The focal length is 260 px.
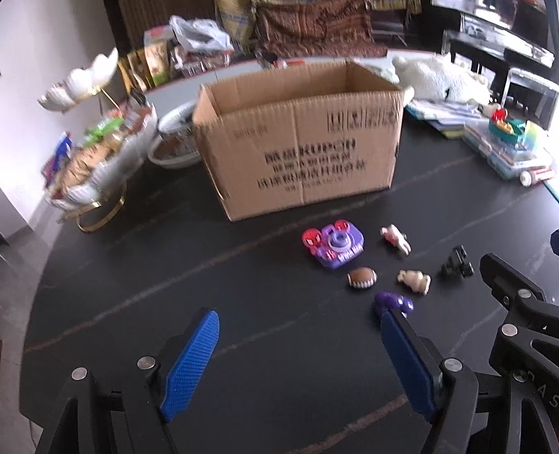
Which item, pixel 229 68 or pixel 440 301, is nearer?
pixel 440 301

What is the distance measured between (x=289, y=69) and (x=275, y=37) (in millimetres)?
1285

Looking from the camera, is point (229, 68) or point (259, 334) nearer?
point (259, 334)

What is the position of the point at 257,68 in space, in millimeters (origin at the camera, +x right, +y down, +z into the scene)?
(-134, -860, 1199)

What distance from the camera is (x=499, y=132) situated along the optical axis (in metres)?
0.328

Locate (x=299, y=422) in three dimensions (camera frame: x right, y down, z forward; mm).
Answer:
(14, 173, 180)

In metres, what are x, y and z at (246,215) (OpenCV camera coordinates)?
(-0.044, -0.016, 0.343)

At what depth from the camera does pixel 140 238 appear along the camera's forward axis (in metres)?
0.365

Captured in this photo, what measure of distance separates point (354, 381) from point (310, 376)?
1.65 inches

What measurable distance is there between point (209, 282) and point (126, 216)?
24.8 cm

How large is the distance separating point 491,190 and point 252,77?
1.364 feet

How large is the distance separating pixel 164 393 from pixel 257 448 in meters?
0.183

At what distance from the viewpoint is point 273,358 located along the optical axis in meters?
0.225

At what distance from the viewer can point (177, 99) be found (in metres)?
1.272

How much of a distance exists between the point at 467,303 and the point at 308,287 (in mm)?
182

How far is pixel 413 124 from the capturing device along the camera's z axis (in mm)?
457

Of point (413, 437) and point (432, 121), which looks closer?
point (413, 437)

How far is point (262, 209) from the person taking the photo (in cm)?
34.0

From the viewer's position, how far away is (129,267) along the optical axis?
1.087 ft

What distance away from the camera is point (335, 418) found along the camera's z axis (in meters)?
0.177

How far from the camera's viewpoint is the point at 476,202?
302 millimetres

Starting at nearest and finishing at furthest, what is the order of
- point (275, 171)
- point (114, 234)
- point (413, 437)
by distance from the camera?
point (413, 437) < point (275, 171) < point (114, 234)

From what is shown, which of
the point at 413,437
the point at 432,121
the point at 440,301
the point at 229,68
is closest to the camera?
the point at 413,437
